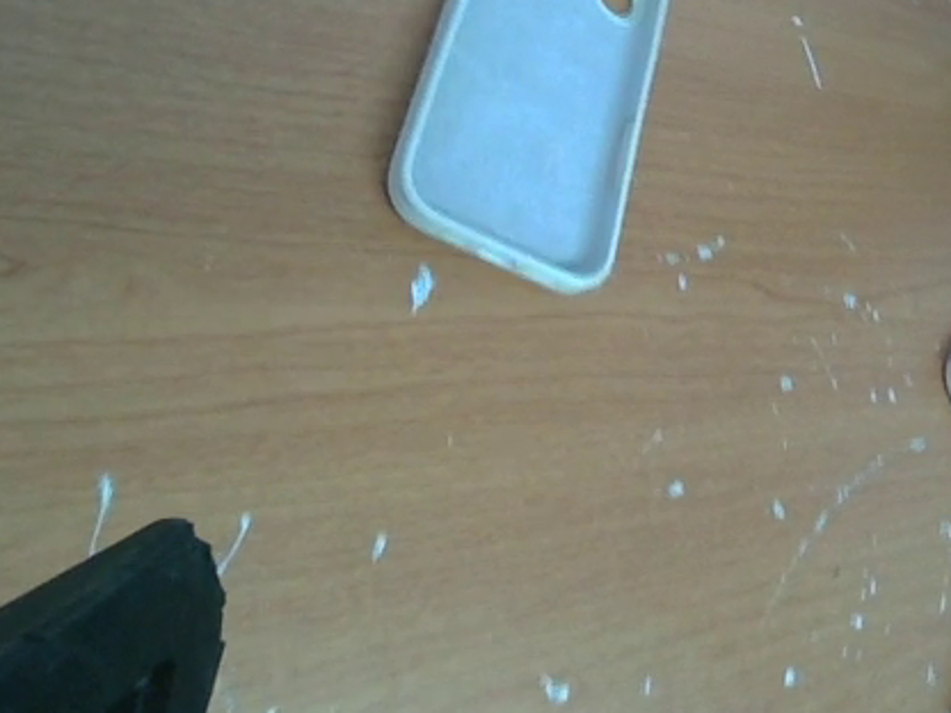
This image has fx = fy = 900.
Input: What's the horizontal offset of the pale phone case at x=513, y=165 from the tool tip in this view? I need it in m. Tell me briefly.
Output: 0.029 metres left, more or less.
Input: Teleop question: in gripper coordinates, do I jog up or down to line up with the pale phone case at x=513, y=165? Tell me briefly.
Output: Move down.
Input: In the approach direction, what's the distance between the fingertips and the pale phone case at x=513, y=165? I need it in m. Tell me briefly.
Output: The pale phone case at x=513, y=165 is 0.194 metres ahead.
